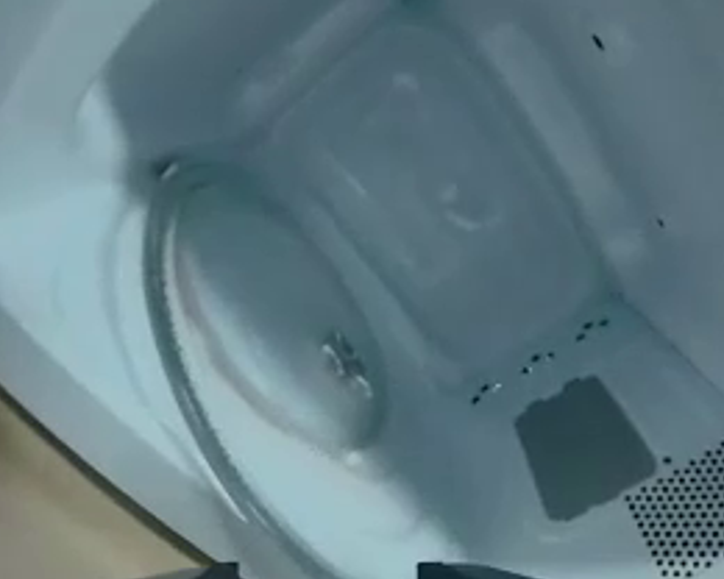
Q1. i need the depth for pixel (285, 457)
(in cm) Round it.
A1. 16 centimetres

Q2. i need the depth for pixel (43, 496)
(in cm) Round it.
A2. 10 centimetres

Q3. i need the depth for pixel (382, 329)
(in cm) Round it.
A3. 34 centimetres

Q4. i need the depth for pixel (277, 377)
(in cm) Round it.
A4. 18 centimetres

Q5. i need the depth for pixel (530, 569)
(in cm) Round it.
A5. 19 centimetres

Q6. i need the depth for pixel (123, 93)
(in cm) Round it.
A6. 13 centimetres

